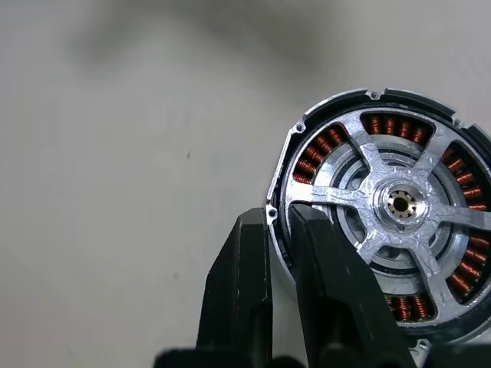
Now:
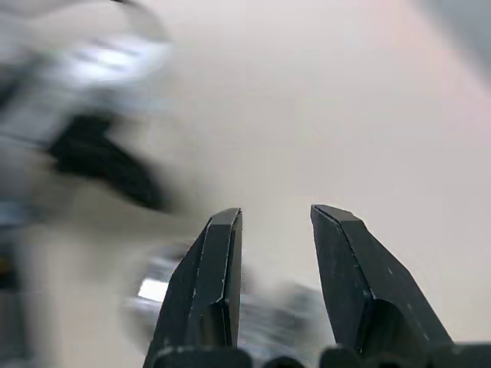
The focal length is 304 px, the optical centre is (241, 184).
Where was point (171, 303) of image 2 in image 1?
on the gripper
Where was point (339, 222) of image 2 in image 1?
on the gripper
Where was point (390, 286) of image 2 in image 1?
on the gripper
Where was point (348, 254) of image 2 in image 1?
on the gripper
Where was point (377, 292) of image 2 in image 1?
on the gripper
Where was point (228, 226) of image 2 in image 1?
on the gripper
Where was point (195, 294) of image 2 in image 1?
on the gripper
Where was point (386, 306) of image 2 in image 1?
on the gripper
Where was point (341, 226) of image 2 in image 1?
on the gripper
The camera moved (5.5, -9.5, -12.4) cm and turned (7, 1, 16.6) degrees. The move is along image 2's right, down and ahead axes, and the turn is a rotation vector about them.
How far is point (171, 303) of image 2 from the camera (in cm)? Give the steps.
In image 1: it moves with the camera, so can't triangulate
Estimated depth ≈ 6.2 cm
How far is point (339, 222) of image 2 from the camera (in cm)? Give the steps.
In image 1: it moves with the camera, so can't triangulate
Estimated depth ≈ 8.0 cm
